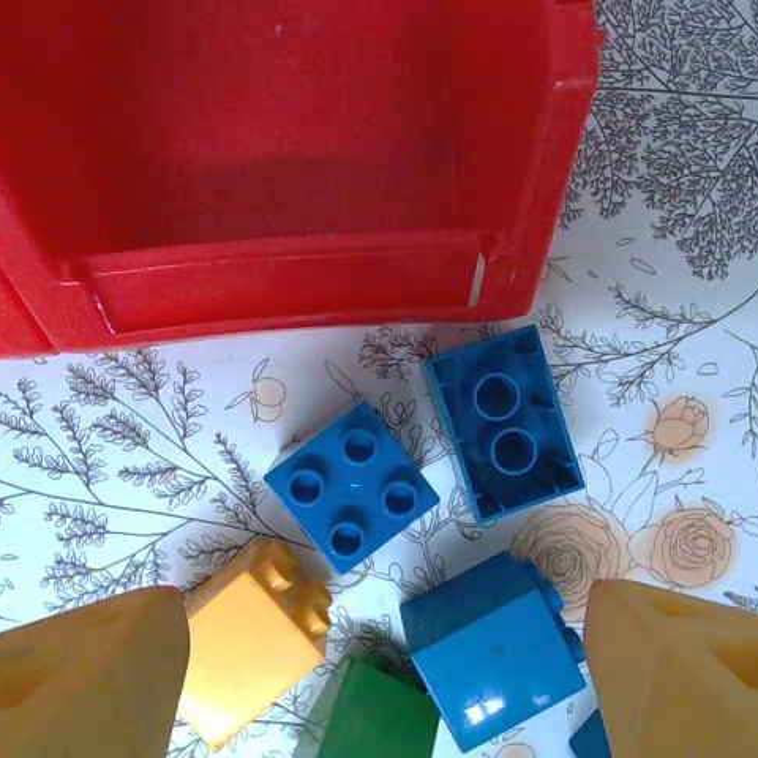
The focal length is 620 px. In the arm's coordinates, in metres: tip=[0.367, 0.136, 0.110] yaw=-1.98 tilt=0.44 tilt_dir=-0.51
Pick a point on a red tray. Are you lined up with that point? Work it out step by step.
Red tray: pixel (174, 169)
Spot straight below the gripper: (373, 522)
Error right in the picture ~ -0.056 m
Error up in the picture ~ 0.097 m
Picture right, in the arm's axes = (cos(yaw), sin(yaw)) = (cos(-1.98), sin(-1.98)) = (-0.398, -0.917)
Picture up, in the arm's axes = (-sin(yaw), cos(yaw)) = (0.917, -0.398)
Move = error right * picture right + error up * picture up = -0.056 * (-0.398, -0.917) + 0.097 * (0.917, -0.398) = (0.111, 0.013) m
New position = tip + move = (0.367, 0.136) + (0.111, 0.013) = (0.478, 0.149) m
Distance to move = sqrt(0.111**2 + 0.013**2) = 0.112 m
Lined up (within 0.02 m)? 0.112 >= 0.02, so no
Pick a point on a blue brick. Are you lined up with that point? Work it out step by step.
Blue brick: pixel (349, 482)
Spot straight below the gripper: (373, 522)
Error right in the picture ~ -0.006 m
Error up in the picture ~ 0.011 m
Picture right, in the arm's axes = (cos(yaw), sin(yaw)) = (cos(-1.98), sin(-1.98)) = (-0.398, -0.917)
Picture up, in the arm's axes = (-sin(yaw), cos(yaw)) = (0.917, -0.398)
Move = error right * picture right + error up * picture up = -0.006 * (-0.398, -0.917) + 0.011 * (0.917, -0.398) = (0.012, 0.001) m
New position = tip + move = (0.367, 0.136) + (0.012, 0.001) = (0.379, 0.137) m
Distance to move = sqrt(0.012**2 + 0.001**2) = 0.012 m
Lined up (within 0.02 m)? 0.012 < 0.02, so yes
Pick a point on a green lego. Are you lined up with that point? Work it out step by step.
Green lego: pixel (370, 714)
Spot straight below the gripper: (373, 522)
Error right in the picture ~ -0.001 m
Error up in the picture ~ -0.058 m
Picture right, in the arm's axes = (cos(yaw), sin(yaw)) = (cos(-1.98), sin(-1.98)) = (-0.398, -0.917)
Picture up, in the arm's axes = (-sin(yaw), cos(yaw)) = (0.917, -0.398)
Move = error right * picture right + error up * picture up = -0.001 * (-0.398, -0.917) + (-0.058) * (0.917, -0.398) = (-0.053, 0.024) m
New position = tip + move = (0.367, 0.136) + (-0.053, 0.024) = (0.314, 0.160) m
Distance to move = sqrt((-0.053)**2 + 0.024**2) = 0.058 m
Lined up (within 0.02 m)? 0.058 >= 0.02, so no
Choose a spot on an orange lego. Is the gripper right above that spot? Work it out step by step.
Orange lego: pixel (258, 619)
Spot straight below the gripper: (373, 522)
Error right in the picture ~ -0.030 m
Error up in the picture ~ -0.026 m
Picture right, in the arm's axes = (cos(yaw), sin(yaw)) = (cos(-1.98), sin(-1.98)) = (-0.398, -0.917)
Picture up, in the arm's axes = (-sin(yaw), cos(yaw)) = (0.917, -0.398)
Move = error right * picture right + error up * picture up = -0.030 * (-0.398, -0.917) + (-0.026) * (0.917, -0.398) = (-0.012, 0.038) m
New position = tip + move = (0.367, 0.136) + (-0.012, 0.038) = (0.355, 0.174) m
Distance to move = sqrt((-0.012)**2 + 0.038**2) = 0.040 m
Lined up (within 0.02 m)? 0.040 >= 0.02, so no
